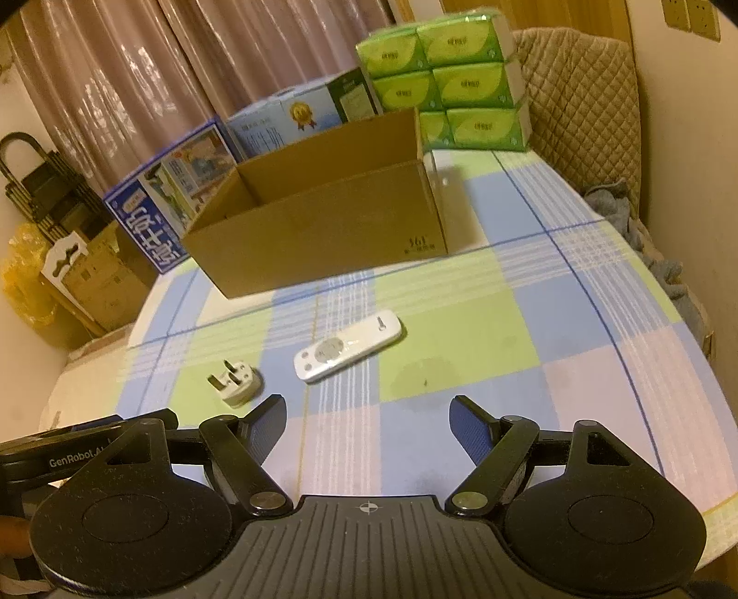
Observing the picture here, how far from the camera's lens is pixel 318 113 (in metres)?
0.493

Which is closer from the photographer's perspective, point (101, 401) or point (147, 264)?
point (101, 401)

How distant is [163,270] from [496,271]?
0.652 metres

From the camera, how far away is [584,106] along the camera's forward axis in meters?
0.546

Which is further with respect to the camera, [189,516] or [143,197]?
[143,197]

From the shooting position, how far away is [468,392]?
27.7 cm

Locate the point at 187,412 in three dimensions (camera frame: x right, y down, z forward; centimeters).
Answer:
(-22.3, 11.6, 37.3)

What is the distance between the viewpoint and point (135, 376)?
1.522 ft

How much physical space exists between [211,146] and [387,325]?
18.63 inches

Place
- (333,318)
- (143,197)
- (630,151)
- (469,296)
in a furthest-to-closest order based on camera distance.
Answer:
1. (630,151)
2. (143,197)
3. (333,318)
4. (469,296)

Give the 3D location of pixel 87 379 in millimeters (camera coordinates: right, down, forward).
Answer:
(-1164, 254, 1063)

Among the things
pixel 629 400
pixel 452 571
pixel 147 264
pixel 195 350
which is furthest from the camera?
pixel 147 264

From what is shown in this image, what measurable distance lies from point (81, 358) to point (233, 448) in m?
1.742

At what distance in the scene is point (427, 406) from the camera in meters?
0.282

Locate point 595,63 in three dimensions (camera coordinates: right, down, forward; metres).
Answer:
(0.493, -0.556, 0.468)

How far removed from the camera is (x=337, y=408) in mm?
312

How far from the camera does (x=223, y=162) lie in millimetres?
550

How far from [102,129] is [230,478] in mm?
2014

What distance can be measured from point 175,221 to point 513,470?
2.304ft

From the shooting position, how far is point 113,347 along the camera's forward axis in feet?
3.701

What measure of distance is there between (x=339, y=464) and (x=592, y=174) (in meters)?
0.825

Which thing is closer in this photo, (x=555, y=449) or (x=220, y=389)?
(x=555, y=449)

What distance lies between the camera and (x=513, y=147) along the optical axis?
0.496 m
